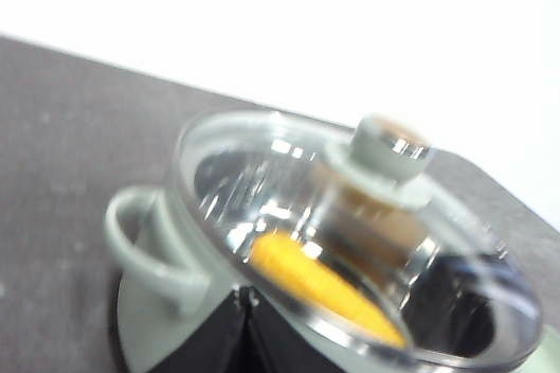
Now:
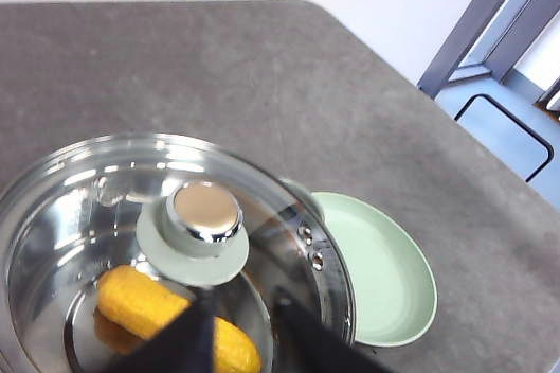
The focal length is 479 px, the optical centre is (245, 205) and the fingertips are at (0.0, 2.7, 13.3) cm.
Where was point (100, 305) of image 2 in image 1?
[254, 253]
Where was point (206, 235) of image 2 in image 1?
[400, 147]
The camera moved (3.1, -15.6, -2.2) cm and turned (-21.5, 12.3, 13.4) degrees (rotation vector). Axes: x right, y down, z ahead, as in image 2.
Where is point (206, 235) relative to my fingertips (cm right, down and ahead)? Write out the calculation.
Same point in image 1: (400, 147)
Lens distortion: small
Without the rotation = (400, 147) rotated by (21.5, -12.3, -13.4) degrees = (264, -73)
Shift in y = -73 - 235 = -308 px
Pixels from centre = -73 - 205 = -278 px
Depth = (focal length · move down - pixels from centre · move ahead) / shift = (479 · (-15.6) - (-278) · (-2.2)) / (-308) = (-7472.4 - 611.6) / (-308) = -8084 / (-308) = 26.2 cm
Right of the camera = (x - centre x) · depth / focal length = (206 - 245) · 26.2 / 479 = -2.1 cm
Down from the camera = (y - centre y) · depth / focal length = (235 - 205) · 26.2 / 479 = 1.6 cm
Offset = (right, down, depth) - fingertips = (-2.1, 1.6, 26.2) - (0.0, 2.7, 13.3) = (-2.1, -1.1, 12.9) cm
Between the fingers? no
